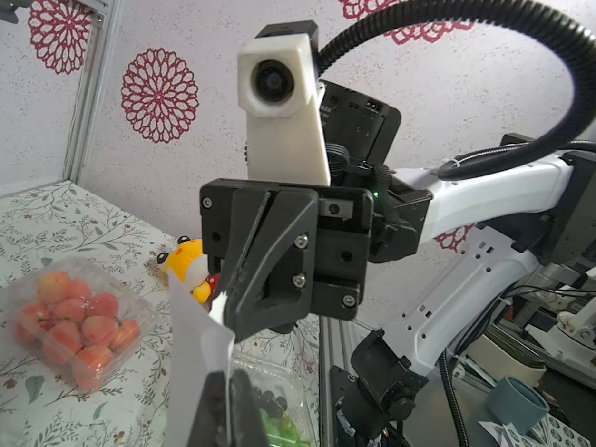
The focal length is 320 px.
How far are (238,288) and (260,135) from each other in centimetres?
8.2

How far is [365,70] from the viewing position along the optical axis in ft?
2.188

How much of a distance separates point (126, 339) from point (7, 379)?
0.436ft

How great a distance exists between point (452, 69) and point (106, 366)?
731mm

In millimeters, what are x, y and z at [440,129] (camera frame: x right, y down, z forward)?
(270, -175, 687)

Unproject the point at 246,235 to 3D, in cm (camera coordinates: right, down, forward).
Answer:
(-2.5, 0.5, 14.6)

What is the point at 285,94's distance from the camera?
15.1cm

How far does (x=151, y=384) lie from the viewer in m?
0.407

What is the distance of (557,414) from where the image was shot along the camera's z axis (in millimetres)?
849

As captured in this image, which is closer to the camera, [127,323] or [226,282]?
[226,282]

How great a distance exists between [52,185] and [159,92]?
33.7cm

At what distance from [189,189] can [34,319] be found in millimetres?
463

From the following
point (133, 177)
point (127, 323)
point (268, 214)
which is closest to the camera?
point (268, 214)

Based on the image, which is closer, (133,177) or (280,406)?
(280,406)

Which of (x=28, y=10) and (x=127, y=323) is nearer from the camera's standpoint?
(x=127, y=323)

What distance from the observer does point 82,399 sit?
0.345 metres

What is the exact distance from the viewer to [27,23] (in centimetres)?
49.1

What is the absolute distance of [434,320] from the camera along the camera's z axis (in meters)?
0.448

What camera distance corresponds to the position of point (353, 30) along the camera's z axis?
0.154m

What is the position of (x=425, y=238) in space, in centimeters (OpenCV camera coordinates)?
(10.4, 1.1, 30.1)

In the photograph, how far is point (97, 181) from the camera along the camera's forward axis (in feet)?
2.542

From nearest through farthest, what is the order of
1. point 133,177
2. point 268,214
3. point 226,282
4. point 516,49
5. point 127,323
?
1. point 226,282
2. point 268,214
3. point 127,323
4. point 516,49
5. point 133,177

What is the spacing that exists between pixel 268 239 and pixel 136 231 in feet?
2.144
